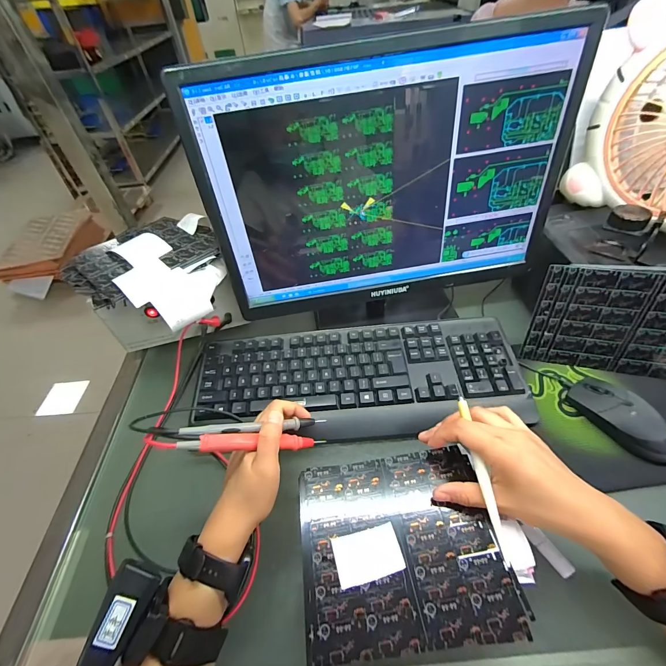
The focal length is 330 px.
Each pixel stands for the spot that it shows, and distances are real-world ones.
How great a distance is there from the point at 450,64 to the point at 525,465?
39.1 centimetres

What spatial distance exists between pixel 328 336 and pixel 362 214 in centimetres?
17.4

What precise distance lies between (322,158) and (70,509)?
1.617 feet

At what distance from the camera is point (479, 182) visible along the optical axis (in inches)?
16.42

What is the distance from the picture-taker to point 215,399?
43.6 cm

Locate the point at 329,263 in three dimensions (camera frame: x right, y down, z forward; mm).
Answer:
(-5, -95, 455)

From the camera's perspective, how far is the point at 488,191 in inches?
16.76

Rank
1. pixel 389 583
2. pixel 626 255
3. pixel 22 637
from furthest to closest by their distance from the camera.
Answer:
pixel 626 255 > pixel 22 637 > pixel 389 583

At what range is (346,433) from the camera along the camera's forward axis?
1.358 feet

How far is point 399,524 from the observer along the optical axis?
301 millimetres

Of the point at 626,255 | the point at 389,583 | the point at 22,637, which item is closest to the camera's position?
the point at 389,583

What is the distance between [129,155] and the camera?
7.327 feet

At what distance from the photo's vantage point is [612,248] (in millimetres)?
440

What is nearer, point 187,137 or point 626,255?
point 187,137

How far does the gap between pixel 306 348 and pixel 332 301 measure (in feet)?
0.359

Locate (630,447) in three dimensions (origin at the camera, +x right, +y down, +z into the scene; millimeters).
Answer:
(342, 132, 384)

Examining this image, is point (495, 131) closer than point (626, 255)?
Yes

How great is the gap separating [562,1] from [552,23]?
1255 mm

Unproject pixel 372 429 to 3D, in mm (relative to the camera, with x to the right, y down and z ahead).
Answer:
(50, 122, 418)

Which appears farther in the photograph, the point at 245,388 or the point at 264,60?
the point at 245,388

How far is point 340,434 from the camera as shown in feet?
1.353

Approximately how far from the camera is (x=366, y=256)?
458 mm

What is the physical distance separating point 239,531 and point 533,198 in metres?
0.514
